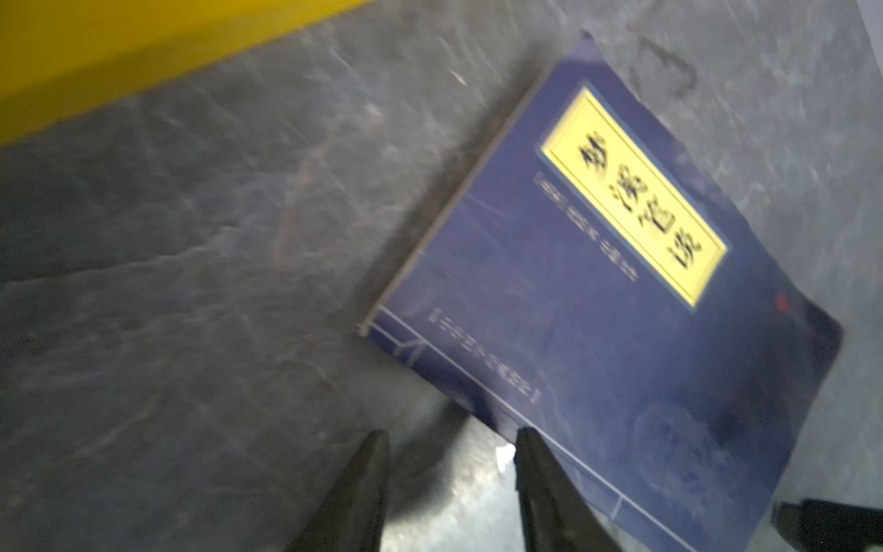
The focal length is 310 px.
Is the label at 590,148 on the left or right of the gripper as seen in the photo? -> I'm going with right.
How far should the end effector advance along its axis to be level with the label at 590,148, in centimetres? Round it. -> The label at 590,148 is 7 centimetres ahead.
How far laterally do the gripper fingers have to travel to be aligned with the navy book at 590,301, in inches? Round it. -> Probably 2 inches right.
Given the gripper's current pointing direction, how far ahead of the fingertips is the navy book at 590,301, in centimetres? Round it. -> Around 4 centimetres forward.
